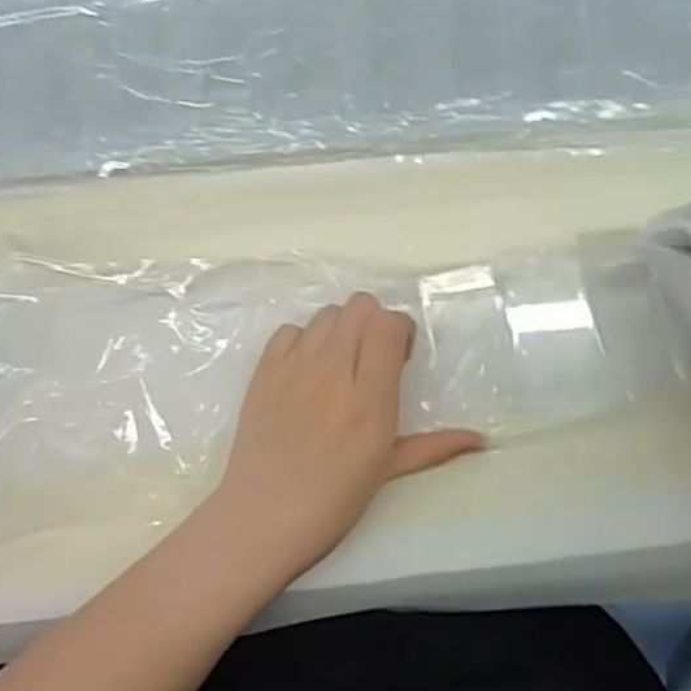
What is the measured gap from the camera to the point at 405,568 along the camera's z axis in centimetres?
37.7

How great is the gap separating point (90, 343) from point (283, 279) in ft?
0.34

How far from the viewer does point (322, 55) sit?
374mm

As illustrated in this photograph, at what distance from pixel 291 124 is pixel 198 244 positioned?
0.12 meters

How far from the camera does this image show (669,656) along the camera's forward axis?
483 mm

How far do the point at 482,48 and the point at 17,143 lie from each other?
9.60 inches

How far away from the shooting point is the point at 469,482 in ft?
1.26

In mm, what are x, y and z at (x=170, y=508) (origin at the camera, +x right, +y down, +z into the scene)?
(-91, 83, 393)

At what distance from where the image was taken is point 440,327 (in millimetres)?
390

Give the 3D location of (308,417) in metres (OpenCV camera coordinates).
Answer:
(-0.018, 0.032, 0.350)

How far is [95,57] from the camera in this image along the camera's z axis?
14.46 inches

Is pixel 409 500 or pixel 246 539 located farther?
pixel 409 500

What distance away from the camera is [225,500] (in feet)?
1.17

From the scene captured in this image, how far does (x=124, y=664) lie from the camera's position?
0.33 meters

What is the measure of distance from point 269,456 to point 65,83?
215 mm

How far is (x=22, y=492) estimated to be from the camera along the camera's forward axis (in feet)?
1.24

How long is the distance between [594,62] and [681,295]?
0.413ft

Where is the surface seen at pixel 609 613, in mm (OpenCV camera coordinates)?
(165, 166, 484)

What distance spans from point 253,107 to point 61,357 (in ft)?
0.52
